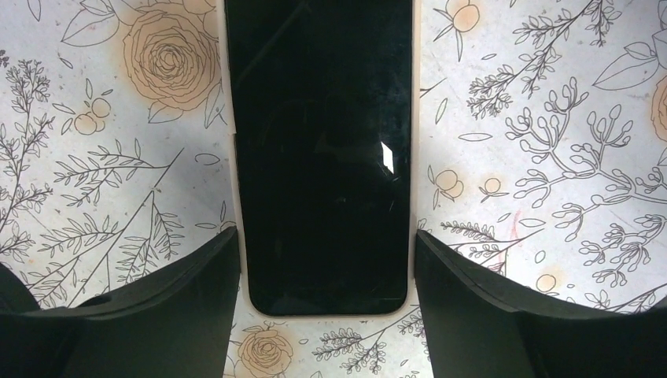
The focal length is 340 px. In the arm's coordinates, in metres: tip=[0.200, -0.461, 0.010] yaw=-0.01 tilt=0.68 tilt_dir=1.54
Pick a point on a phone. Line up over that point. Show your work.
Phone: at (320, 51)
Spot straight below the gripper: (330, 235)
Error right in the image ≈ -0.004 m
Error up in the image ≈ 0.074 m
Image right, in the arm's axes = (cos(yaw), sin(yaw)) = (cos(-0.01), sin(-0.01)) = (1.000, -0.010)
Image up, in the arm's axes = (-sin(yaw), cos(yaw)) = (0.010, 1.000)
Move = error right × image right + error up × image up = -0.004 × (1.000, -0.010) + 0.074 × (0.010, 1.000) = (-0.003, 0.074) m
Goal = tip + move = (0.200, -0.461) + (-0.003, 0.074) = (0.197, -0.387) m
Length of the move = √((-0.003)² + 0.074²) = 0.074 m
Lined up to begin with (within 0.02 m)? 0.074 ≥ 0.02, so no
